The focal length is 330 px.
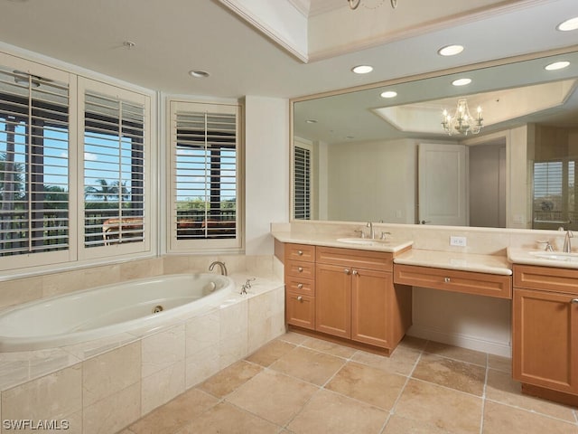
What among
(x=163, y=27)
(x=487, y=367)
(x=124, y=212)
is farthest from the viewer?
(x=124, y=212)

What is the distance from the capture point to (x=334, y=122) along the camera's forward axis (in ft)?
11.1

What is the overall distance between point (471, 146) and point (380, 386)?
1.99 meters

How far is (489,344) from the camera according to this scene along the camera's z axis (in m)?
2.68

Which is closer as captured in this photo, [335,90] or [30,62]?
[30,62]

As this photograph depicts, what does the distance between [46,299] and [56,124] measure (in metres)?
1.33

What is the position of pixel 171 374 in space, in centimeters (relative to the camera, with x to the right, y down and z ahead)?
(-73, 97, 201)

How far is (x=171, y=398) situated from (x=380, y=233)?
214 cm

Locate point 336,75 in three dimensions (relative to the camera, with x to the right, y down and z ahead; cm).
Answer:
(41, -121, 278)

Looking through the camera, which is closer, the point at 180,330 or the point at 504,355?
the point at 180,330

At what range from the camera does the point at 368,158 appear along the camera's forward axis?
3.19 metres

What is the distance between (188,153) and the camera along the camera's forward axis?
340 centimetres

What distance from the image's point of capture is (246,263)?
3441mm

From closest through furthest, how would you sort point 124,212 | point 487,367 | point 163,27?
point 163,27, point 487,367, point 124,212

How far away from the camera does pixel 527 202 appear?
2.47 meters

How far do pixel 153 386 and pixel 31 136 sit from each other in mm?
1954

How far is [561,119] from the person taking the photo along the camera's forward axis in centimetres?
236

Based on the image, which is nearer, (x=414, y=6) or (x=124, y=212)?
(x=414, y=6)

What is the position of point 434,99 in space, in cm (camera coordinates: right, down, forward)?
(125, -101, 279)

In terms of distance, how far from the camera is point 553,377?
1.96m

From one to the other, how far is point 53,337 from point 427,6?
2868mm

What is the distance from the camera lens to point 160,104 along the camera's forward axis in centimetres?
332

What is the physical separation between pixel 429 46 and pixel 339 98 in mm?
1079
